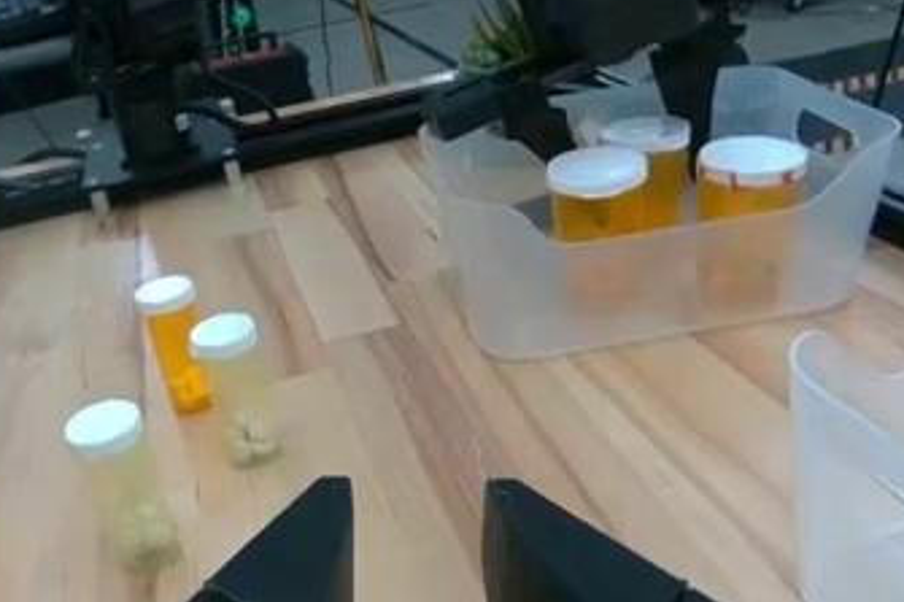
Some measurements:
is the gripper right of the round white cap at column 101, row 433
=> Yes.
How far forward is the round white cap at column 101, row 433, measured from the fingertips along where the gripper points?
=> 6.6 inches.
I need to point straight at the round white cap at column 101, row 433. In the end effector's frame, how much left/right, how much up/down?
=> Left 3.7 inches, down 2.8 inches.
